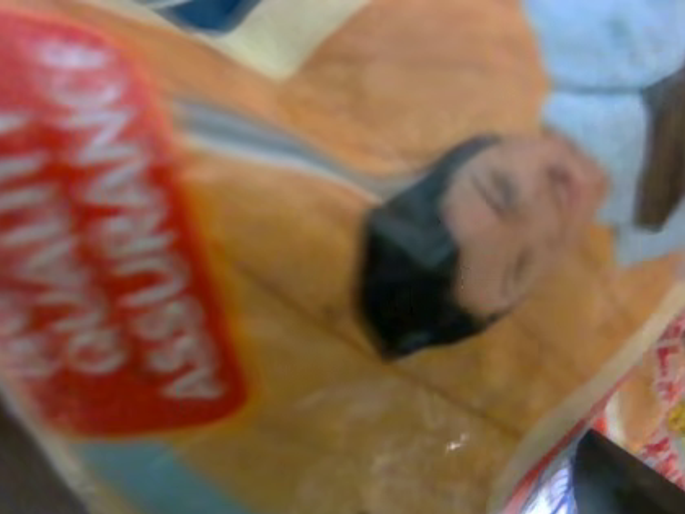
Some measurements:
### The snack bag at (238,219): left or right of the hand?
Left.

